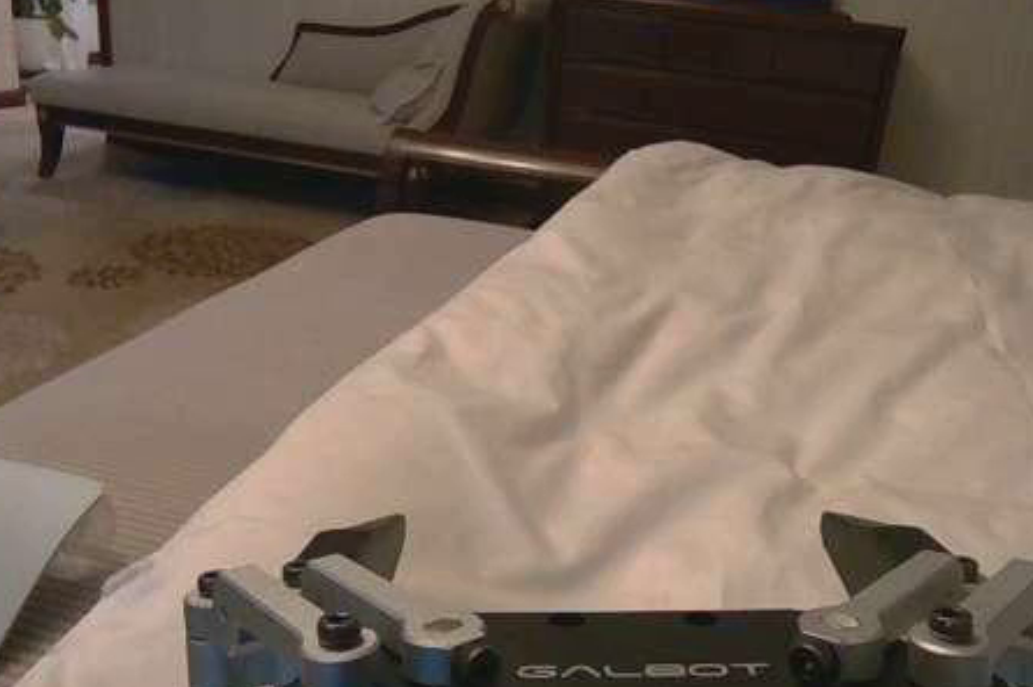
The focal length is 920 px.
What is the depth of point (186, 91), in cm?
317.2
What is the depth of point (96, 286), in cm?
237.5
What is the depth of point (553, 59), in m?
3.087
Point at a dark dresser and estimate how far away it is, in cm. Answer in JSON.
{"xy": [771, 84], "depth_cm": 296.8}
